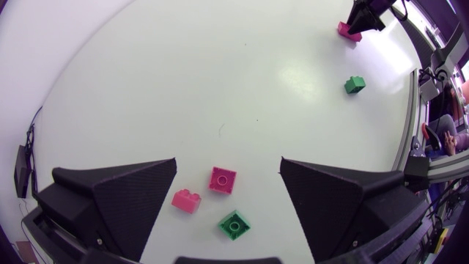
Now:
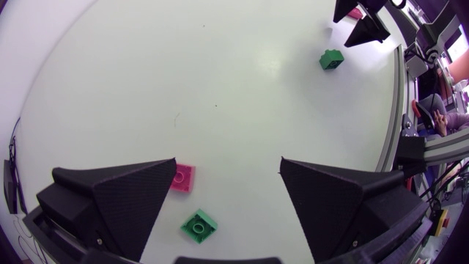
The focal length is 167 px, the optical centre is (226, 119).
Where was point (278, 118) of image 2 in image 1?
[308, 134]
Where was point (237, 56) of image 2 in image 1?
[275, 76]
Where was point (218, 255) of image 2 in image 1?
[246, 252]
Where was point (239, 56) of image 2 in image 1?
[277, 77]
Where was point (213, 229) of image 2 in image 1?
[248, 228]
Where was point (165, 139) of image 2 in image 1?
[210, 147]
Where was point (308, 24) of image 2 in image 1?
[334, 49]
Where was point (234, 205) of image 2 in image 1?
[266, 207]
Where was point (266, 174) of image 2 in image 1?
hidden
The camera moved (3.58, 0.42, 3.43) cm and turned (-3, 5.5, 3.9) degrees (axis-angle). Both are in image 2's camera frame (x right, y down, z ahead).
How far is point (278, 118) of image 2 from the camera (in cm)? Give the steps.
In image 1: (308, 134)
Lens distortion: too large to triangulate
Estimated depth ≈ 21.8 cm
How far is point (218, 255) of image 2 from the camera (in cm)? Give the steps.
In image 1: (246, 252)
Lens distortion: too large to triangulate
Estimated depth ≈ 17.0 cm
